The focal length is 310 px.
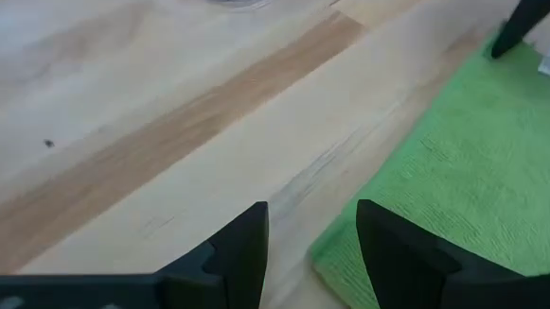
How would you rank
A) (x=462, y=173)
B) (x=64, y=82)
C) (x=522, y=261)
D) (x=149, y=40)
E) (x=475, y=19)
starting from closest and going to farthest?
(x=522, y=261) < (x=462, y=173) < (x=64, y=82) < (x=149, y=40) < (x=475, y=19)

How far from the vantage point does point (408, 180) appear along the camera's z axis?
0.477 feet

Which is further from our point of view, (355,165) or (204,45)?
(204,45)

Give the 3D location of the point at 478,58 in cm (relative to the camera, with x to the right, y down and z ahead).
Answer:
(13.3, -6.3, 19.6)

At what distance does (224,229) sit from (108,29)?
0.180 meters

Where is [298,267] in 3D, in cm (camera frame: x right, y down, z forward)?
(1.0, 4.6, 12.2)

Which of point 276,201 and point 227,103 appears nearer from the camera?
point 276,201

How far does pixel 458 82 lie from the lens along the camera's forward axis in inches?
7.21

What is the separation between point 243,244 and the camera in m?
0.071

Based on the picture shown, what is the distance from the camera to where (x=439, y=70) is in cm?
18.8

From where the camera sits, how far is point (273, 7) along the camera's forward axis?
21.9cm

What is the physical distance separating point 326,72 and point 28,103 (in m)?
0.163

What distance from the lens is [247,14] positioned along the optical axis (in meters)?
0.213

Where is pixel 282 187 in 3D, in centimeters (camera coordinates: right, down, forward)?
(0.4, 1.5, 14.1)

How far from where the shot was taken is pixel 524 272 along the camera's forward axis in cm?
12.3

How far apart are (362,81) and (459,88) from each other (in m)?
0.059

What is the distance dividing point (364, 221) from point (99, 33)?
0.650 ft

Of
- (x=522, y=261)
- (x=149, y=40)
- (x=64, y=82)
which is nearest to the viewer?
(x=522, y=261)

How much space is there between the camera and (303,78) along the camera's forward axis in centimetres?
18.0

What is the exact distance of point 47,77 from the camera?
0.574 feet

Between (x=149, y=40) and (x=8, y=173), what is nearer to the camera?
(x=8, y=173)

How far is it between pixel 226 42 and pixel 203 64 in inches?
0.95

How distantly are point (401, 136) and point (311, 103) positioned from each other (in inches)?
2.01
